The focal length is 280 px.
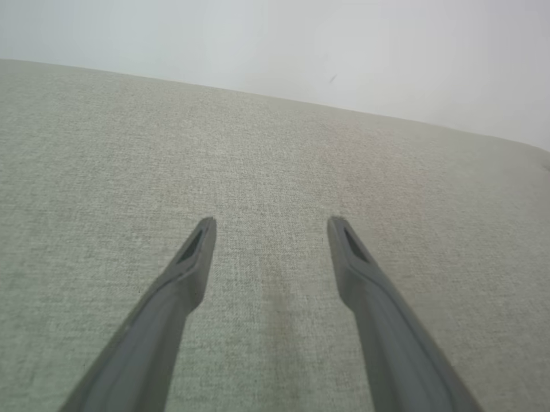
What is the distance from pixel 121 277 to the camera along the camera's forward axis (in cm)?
12.6

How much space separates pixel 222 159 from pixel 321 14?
0.406 metres

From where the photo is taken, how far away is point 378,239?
18.5 cm

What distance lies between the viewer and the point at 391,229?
19.6 cm

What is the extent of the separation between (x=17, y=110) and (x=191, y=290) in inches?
9.46

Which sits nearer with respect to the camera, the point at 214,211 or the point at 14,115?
the point at 214,211

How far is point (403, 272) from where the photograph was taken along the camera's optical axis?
17.0cm

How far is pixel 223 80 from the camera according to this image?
50.6cm

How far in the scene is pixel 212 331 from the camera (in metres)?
0.120

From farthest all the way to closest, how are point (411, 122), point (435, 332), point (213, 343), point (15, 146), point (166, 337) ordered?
point (411, 122) → point (15, 146) → point (435, 332) → point (213, 343) → point (166, 337)

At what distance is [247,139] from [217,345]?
173 mm

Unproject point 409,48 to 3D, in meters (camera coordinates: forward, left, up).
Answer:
(0.525, -0.255, 0.299)

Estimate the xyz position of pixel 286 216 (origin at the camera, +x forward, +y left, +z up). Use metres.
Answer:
(0.179, -0.008, -0.007)

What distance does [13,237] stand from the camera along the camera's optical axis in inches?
4.97

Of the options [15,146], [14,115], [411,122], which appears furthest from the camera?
[411,122]

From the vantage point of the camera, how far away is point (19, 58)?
1.388 ft

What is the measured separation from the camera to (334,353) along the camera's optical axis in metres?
0.126

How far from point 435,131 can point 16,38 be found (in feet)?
2.161

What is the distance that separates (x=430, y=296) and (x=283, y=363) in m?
0.101

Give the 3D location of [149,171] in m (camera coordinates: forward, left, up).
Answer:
(0.181, 0.083, 0.023)

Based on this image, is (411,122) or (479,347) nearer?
(479,347)

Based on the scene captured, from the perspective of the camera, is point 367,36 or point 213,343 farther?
point 367,36

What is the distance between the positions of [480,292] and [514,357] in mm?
40
